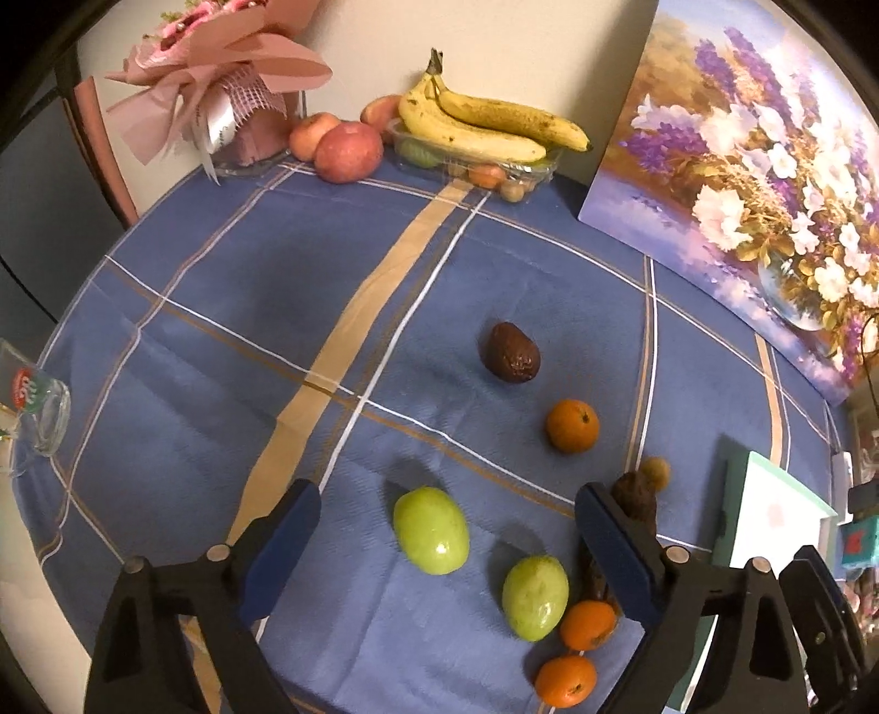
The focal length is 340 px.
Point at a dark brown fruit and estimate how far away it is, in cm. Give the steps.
Pixel: (511, 353)
Edge pixels: (489, 336), (534, 377)
Apparent span = sqrt((534 - 489)**2 + (377 - 336)**2) = 61 px
True span ~ 4.1 cm
Distance = focal length * true span / apparent span = 340 * 4.1 / 61 = 22.9 cm
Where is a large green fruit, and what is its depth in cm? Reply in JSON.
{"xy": [428, 522], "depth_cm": 16.2}
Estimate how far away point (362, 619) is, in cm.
16.0
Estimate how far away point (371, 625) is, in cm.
15.9
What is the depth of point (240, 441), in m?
0.194
